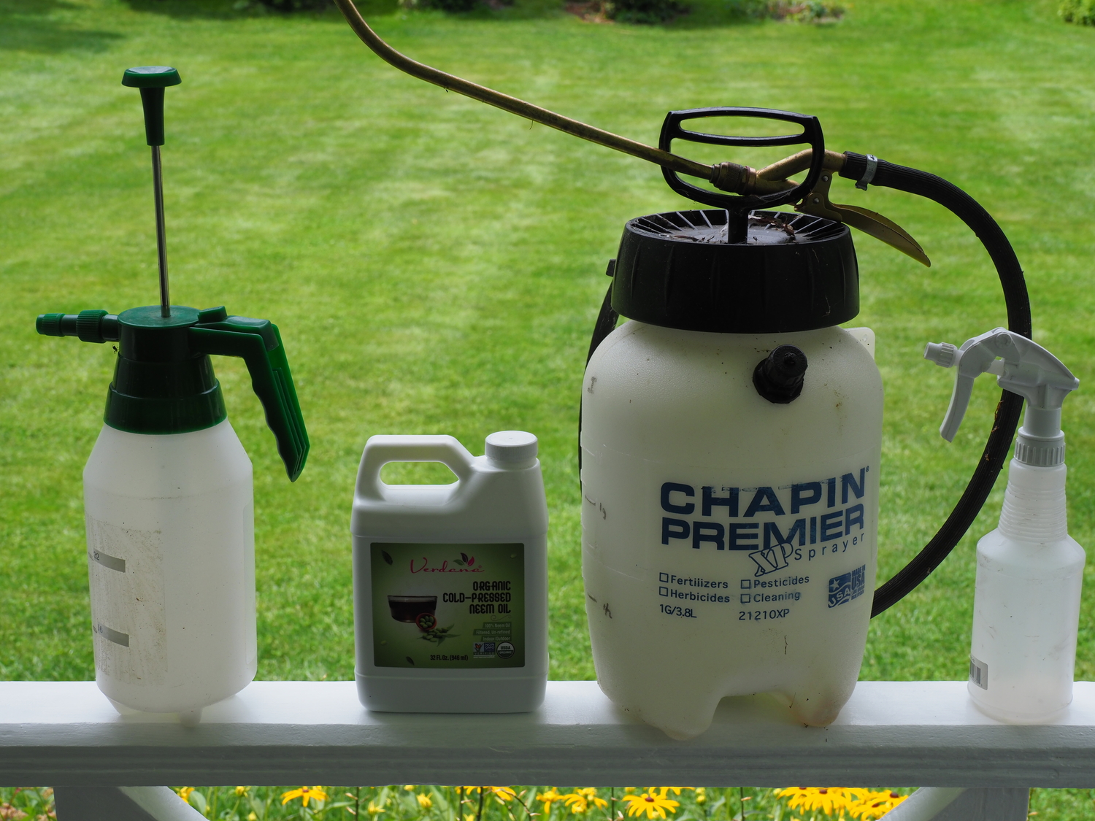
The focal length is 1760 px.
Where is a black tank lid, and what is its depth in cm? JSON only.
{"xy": [737, 274], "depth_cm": 106.8}
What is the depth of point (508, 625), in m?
1.166
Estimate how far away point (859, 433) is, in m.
1.101
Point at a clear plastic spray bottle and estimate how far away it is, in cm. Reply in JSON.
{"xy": [1023, 538], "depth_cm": 115.8}
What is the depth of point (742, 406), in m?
1.076
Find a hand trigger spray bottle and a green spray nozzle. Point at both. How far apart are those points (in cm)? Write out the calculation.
Hand trigger spray bottle: at (173, 487), depth ≈ 112.5 cm
Green spray nozzle: at (186, 371), depth ≈ 112.3 cm
Offset across the image ≈ 7.4 cm
Depth offset = 112.5 - 112.3 = 0.2 cm
Straight-line distance = sqrt(offset across the image^2 + depth offset^2) = sqrt(7.4^2 + 0.2^2) = 7.4 cm
